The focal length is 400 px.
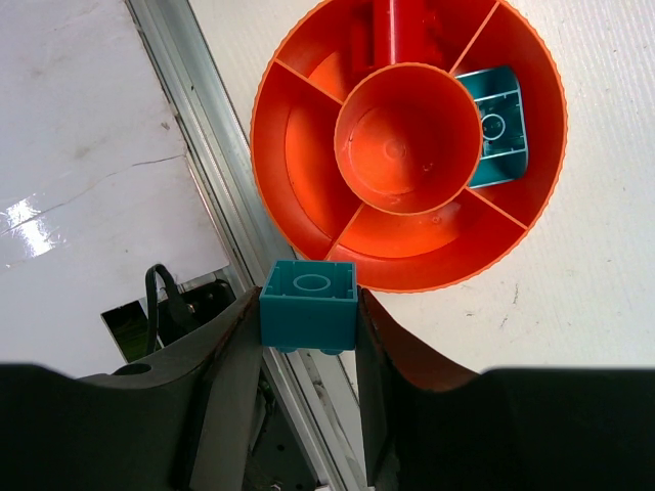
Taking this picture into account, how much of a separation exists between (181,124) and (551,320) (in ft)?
1.018

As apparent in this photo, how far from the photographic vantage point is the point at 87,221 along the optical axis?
1.030 ft

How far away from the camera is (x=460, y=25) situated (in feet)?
0.624

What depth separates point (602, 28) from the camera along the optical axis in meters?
0.252

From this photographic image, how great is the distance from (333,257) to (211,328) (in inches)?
5.13

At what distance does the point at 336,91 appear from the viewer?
24.6 centimetres

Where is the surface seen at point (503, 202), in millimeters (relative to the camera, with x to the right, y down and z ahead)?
(97, -27, 221)

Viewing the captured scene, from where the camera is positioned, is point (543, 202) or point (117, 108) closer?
point (543, 202)

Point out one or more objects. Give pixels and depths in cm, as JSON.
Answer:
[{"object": "cyan brick", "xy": [308, 306], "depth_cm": 13.1}, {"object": "tray", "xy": [302, 143], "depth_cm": 24.7}]

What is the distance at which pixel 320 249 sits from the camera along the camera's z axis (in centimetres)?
21.9

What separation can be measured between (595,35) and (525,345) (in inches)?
8.48

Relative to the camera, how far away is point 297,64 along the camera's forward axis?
0.708 ft

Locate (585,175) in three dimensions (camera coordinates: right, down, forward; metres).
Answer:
(0.176, -0.052, 0.271)

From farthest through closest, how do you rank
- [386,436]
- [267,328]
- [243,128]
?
[243,128] > [267,328] > [386,436]

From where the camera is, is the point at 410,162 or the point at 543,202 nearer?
the point at 543,202

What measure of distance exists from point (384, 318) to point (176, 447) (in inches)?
2.51

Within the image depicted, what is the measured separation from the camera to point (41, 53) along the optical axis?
0.948ft

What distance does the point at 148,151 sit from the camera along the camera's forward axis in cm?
29.6
